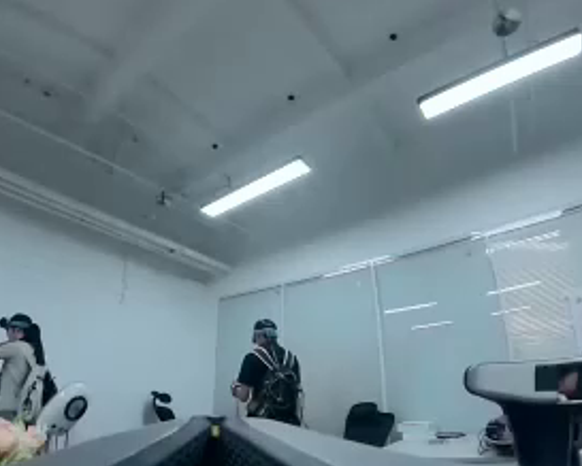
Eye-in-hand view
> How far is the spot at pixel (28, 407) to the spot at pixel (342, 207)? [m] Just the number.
3.684
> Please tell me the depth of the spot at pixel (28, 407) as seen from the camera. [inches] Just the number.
57.6
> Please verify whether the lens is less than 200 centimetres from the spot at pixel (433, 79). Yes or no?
no
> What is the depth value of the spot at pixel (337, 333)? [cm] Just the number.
333.6
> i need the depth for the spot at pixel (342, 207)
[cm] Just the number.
396.2
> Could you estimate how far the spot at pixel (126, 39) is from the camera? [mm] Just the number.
2404
